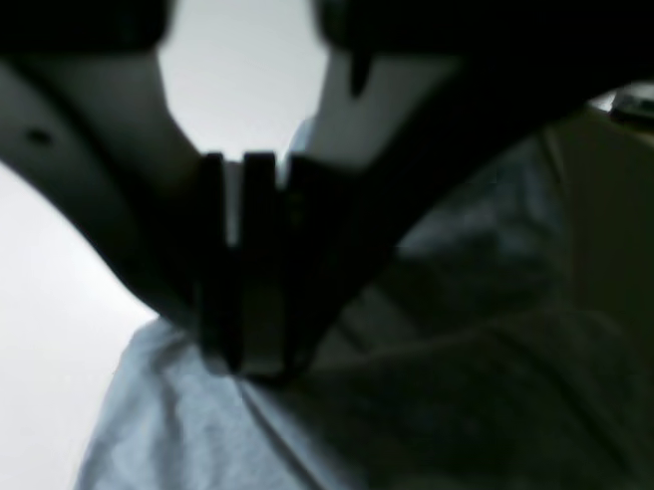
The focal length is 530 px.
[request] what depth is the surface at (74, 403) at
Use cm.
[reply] 34.6 cm
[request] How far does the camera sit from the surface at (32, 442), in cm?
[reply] 36.5 cm
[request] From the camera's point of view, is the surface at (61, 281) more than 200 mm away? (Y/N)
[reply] Y
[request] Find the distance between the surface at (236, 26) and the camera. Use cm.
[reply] 31.1 cm
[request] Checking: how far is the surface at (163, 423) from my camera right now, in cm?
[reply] 29.8 cm
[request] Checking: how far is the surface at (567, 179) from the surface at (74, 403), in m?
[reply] 0.323 m
